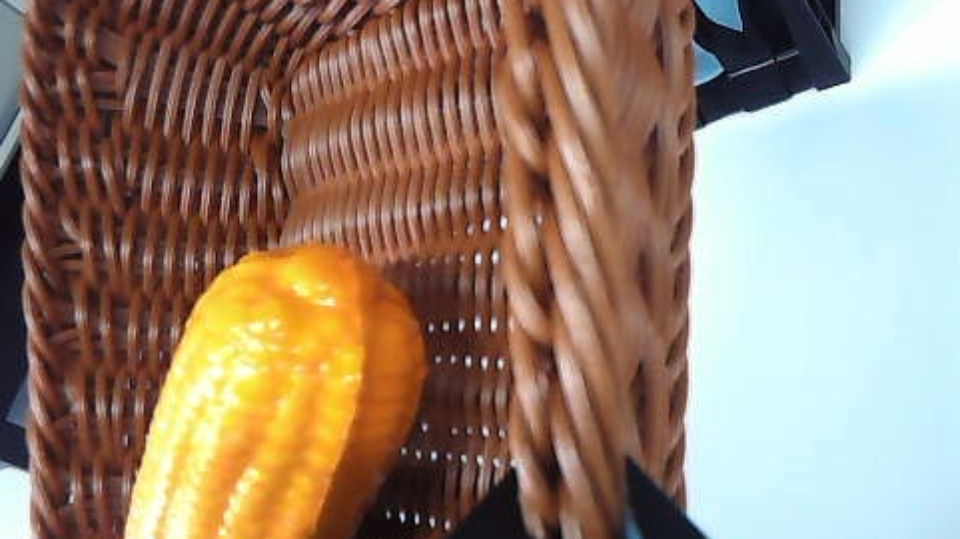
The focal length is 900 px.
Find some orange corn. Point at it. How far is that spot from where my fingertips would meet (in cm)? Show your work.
Where the fingertips would meet: at (581, 524), depth ≈ 12.3 cm
Orange corn: at (260, 432), depth ≈ 17.4 cm
Ahead = object depth - fingertip depth = 17.4 - 12.3 = 5.1 cm
Right of the fingertips ≈ -6.2 cm
Down from the fingertips ≈ -0.6 cm
Straight-line distance = √(ahead² + right² + down²) = √(5.1² + (-6.2)² + (-0.6)²) = 8.1 cm
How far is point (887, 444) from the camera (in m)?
0.325
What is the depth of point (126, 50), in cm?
23.7
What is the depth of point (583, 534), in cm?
10.6
